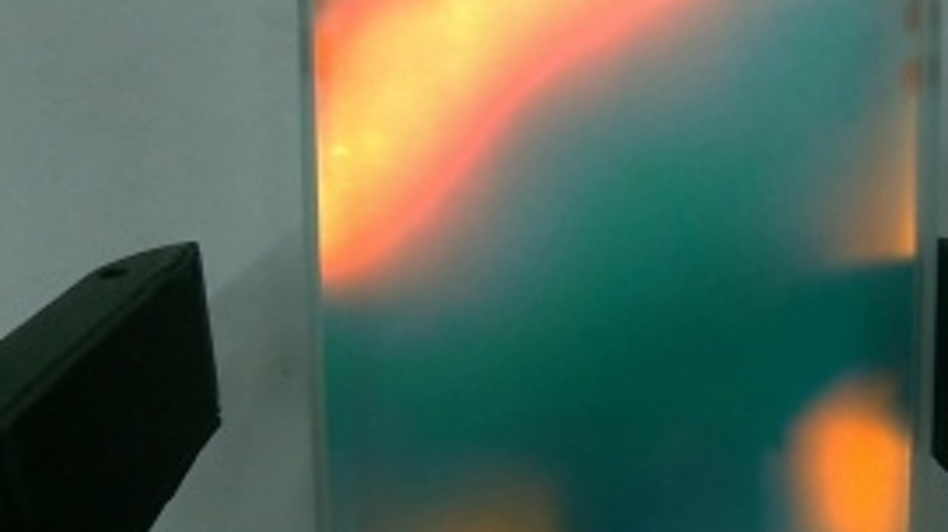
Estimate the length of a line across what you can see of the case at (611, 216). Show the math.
Actual span ≈ 8.0 cm
Endpoints: (316, 216), (925, 216)
Span in pixels = 925 - 316 = 609 px
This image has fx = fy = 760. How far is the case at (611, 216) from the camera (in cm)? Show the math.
Distance = focal length × actual span / span in pixels = 760 × 8.0 / 609 = 10.0 cm
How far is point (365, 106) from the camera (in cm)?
10.3
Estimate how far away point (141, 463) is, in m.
0.074
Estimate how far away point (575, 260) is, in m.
0.102
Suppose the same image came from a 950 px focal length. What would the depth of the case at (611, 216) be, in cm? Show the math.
Distance = focal length × actual span / span in pixels = 950 × 8.0 / 609 = 12.5 cm
